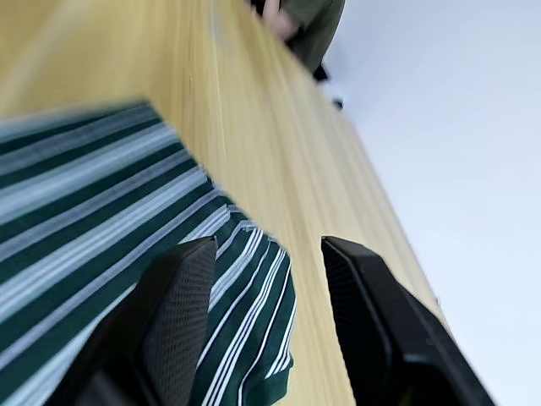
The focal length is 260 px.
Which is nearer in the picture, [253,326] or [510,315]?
[253,326]

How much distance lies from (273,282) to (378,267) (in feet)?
0.59

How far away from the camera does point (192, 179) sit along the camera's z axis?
0.23 m

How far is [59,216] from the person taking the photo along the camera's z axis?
141 mm

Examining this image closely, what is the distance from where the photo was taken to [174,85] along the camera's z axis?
280 mm

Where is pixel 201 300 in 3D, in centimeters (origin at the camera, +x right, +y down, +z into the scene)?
(-2.3, 2.8, 8.6)

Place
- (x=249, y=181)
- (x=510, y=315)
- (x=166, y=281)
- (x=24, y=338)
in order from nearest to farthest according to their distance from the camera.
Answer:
1. (x=166, y=281)
2. (x=24, y=338)
3. (x=249, y=181)
4. (x=510, y=315)

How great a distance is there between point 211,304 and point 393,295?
0.482 feet

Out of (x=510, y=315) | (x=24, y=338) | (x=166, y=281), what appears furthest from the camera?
(x=510, y=315)

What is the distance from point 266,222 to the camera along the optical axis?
0.923 feet

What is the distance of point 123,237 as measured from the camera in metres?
0.16

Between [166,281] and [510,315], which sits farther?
[510,315]

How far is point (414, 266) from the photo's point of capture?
652mm

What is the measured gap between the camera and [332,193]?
48.2cm

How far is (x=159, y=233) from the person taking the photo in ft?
0.59

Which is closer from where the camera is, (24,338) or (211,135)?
(24,338)

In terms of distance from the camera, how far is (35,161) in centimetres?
14.4

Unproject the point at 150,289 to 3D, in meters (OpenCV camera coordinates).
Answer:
(-0.030, 0.018, 0.064)

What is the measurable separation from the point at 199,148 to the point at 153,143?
2.06 inches

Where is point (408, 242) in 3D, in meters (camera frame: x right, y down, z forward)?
(0.374, 0.065, 0.694)

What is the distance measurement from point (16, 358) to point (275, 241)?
0.687 ft

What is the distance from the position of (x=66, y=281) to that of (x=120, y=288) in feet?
0.09

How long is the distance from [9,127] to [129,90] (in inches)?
4.10
